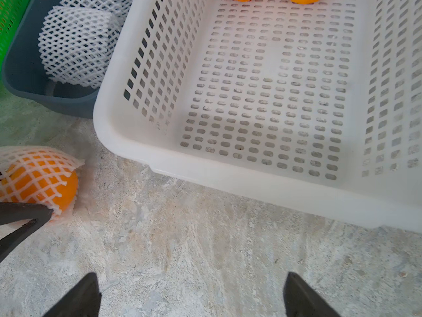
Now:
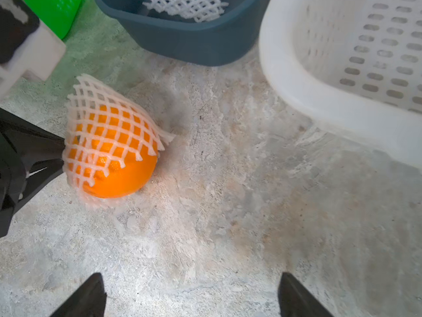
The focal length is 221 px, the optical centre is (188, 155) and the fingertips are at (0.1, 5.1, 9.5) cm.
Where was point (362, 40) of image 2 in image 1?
[196, 95]
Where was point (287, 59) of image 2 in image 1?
[105, 123]
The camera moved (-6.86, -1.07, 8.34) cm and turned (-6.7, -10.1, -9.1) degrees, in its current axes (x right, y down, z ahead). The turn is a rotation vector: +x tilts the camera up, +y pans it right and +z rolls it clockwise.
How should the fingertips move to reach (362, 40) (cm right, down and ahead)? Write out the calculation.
Same point in image 1: (196, 95)
Lens distortion: small
Without the rotation = (196, 95) rotated by (6.7, 10.1, 9.1) degrees = (249, 70)
Disparity in x = 249 - 362 = -113 px
Pixels from centre = 249 - 188 = 61 px
Depth = (focal length · move right - pixels from centre · move ahead) / disparity = (221 · (-6.86) - 61 · 8.34) / (-113) = (-1516.06 - 508.74) / (-113) = -2024.8 / (-113) = 17.9 cm
Right of the camera ≈ 14.1 cm
Down from the camera ≈ -8.8 cm
From the fingertips = (right, down, depth) - fingertips = (14.1, -8.8, 17.9) - (0.1, 5.1, 9.5) = (14.0, -13.9, 8.4) cm
Between the fingers? no
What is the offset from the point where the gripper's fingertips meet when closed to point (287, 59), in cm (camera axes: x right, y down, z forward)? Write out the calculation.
Same point in image 1: (105, 123)
Lens distortion: small
Without the rotation = (105, 123) rotated by (6.7, 10.1, 9.1) degrees = (153, 89)
Disparity in x = 153 - 287 = -134 px
Pixels from centre = 153 - 188 = -35 px
Depth = (focal length · move right - pixels from centre · move ahead) / disparity = (221 · (-6.86) - (-35) · 8.34) / (-134) = (-1516.06 - (-291.9)) / (-134) = -1224.16 / (-134) = 9.1 cm
Right of the camera ≈ 4.1 cm
Down from the camera ≈ -3.7 cm
From the fingertips = (right, down, depth) - fingertips = (4.1, -3.7, 9.1) - (0.1, 5.1, 9.5) = (4.0, -8.8, -0.4) cm
Between the fingers? no
